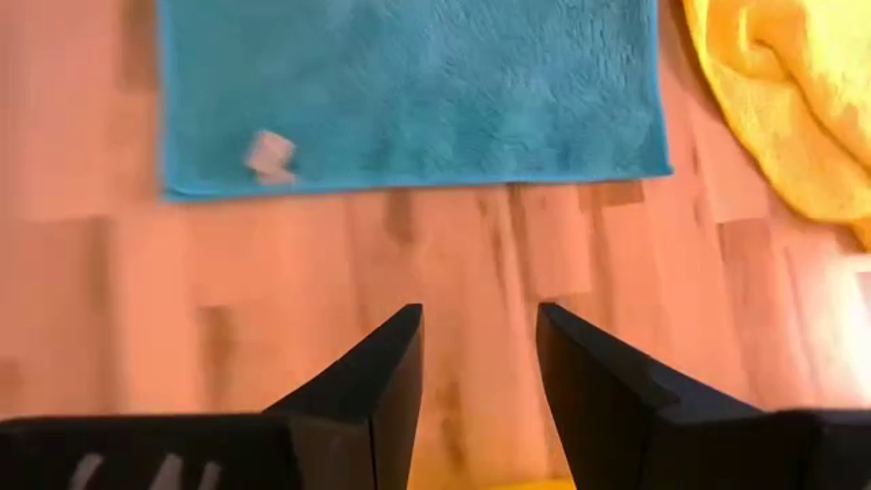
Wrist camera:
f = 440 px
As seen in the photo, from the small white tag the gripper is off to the right.
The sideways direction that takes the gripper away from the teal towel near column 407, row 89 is right.
